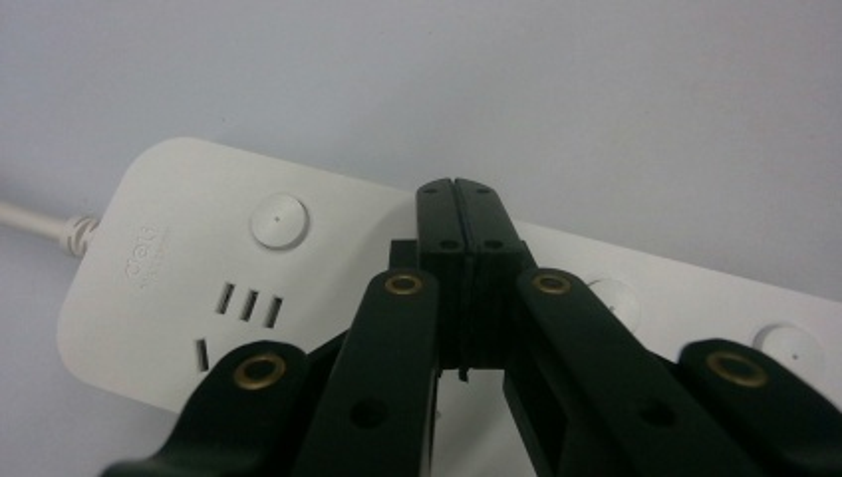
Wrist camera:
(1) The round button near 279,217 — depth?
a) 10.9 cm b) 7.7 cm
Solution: a) 10.9 cm
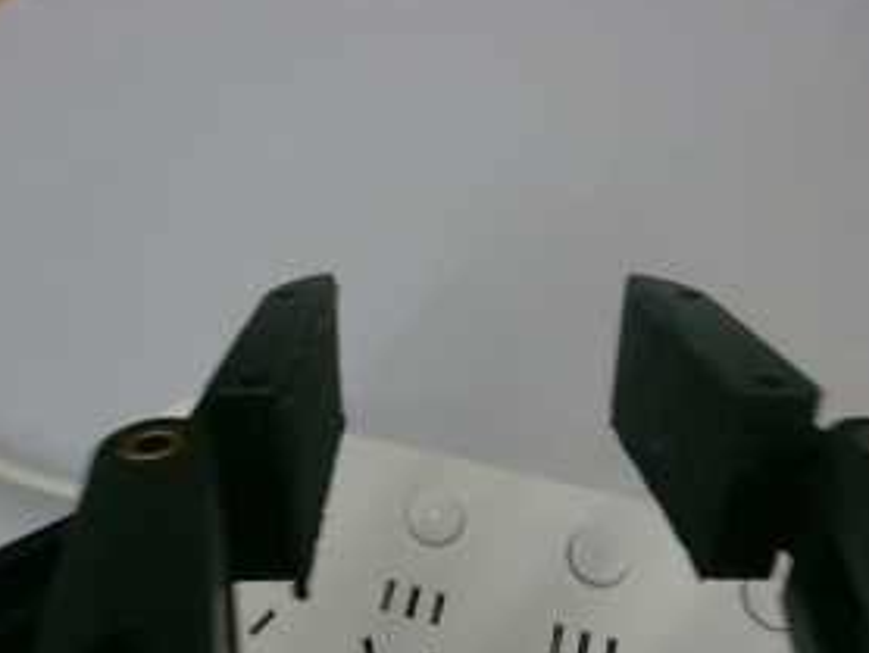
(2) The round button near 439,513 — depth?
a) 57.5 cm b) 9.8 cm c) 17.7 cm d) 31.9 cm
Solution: c) 17.7 cm
